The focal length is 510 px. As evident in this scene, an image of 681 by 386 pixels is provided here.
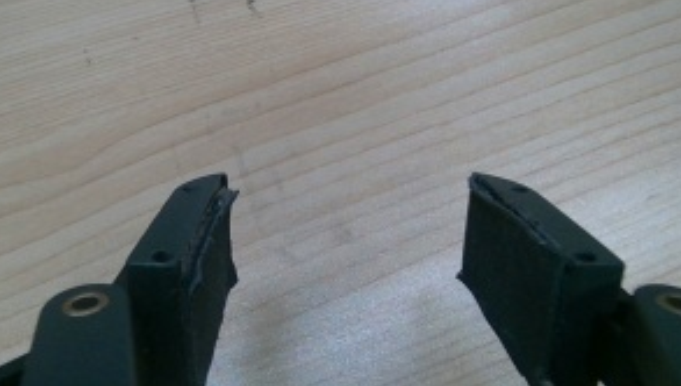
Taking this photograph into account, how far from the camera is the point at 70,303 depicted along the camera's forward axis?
0.214ft

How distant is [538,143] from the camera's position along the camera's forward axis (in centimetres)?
15.6

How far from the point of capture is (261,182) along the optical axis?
0.151m

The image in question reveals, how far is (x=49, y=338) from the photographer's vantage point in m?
0.059

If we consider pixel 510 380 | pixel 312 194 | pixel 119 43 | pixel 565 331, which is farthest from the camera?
pixel 119 43

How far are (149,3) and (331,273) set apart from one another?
0.131 metres

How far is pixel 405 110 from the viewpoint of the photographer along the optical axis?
163 mm

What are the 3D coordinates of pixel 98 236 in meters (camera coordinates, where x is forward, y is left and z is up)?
(0.143, 0.071, -0.013)

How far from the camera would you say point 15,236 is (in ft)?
0.470

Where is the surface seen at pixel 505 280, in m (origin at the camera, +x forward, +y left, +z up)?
(0.090, -0.028, -0.015)

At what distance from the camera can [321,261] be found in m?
0.139

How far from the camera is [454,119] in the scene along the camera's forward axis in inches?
6.34

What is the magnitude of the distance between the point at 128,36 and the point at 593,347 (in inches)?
6.96

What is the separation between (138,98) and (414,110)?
0.306 feet

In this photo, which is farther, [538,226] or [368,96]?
[368,96]

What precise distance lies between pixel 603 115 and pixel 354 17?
3.46 inches

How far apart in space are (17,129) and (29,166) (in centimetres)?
1.8

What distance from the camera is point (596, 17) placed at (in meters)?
0.181

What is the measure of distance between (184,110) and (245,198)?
4.1cm

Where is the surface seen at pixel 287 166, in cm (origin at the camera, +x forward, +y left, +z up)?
(15.4, 1.7, 0.8)

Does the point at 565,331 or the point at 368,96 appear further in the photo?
the point at 368,96

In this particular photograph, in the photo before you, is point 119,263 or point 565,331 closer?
point 565,331

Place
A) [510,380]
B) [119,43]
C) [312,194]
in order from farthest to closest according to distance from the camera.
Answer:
[119,43]
[312,194]
[510,380]
